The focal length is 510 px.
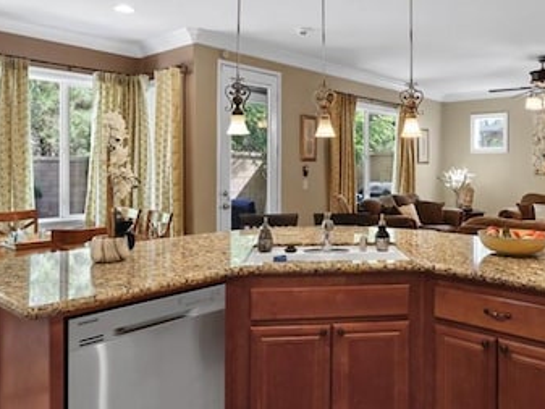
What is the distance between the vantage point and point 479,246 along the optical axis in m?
2.64

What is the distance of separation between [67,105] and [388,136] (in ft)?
14.9

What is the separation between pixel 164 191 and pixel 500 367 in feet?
12.9

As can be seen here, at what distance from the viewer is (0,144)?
4805 mm

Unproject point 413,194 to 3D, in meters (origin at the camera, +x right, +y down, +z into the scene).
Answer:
(2.18, -0.15, 7.57)

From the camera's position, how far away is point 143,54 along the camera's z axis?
18.7 ft

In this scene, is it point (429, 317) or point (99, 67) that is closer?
point (429, 317)

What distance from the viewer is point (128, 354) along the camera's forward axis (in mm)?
1999

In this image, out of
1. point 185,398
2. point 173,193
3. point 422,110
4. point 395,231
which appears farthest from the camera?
point 422,110

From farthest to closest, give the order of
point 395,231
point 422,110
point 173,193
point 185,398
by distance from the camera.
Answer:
point 422,110 > point 173,193 > point 395,231 > point 185,398

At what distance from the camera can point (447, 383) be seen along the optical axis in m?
2.23

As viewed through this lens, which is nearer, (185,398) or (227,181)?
(185,398)

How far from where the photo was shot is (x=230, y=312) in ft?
7.60

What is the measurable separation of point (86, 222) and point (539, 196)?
634 cm

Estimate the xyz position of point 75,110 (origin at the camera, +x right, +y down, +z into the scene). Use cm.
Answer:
(-198, -99, 554)

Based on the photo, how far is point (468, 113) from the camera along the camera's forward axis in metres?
8.51

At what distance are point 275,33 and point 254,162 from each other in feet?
4.87

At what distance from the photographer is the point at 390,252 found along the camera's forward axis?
2.52m

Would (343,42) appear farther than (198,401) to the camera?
Yes

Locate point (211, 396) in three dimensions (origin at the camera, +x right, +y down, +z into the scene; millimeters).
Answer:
(-240, 805, 2289)

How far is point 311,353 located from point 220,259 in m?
0.61

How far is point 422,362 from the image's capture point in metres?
2.31

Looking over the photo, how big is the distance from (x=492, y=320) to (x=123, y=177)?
178cm
